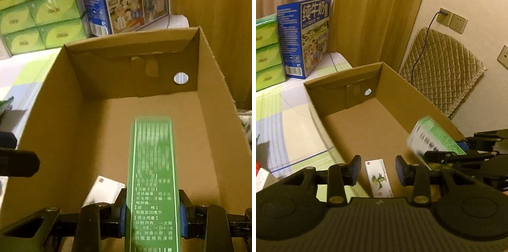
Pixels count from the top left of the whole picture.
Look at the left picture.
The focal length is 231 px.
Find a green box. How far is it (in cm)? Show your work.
Pixel: (153, 173)
Endpoints: (127, 187), (177, 187)
Span in the image = 177 - 127 = 50 px
Real span ≈ 2.6 cm
Depth = focal length * real span / span in the image = 231 * 2.6 / 50 = 12.0 cm
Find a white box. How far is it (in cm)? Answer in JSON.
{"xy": [103, 191], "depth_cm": 28.1}
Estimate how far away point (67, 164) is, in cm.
31.6
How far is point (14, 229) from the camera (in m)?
0.069
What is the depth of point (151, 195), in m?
0.114
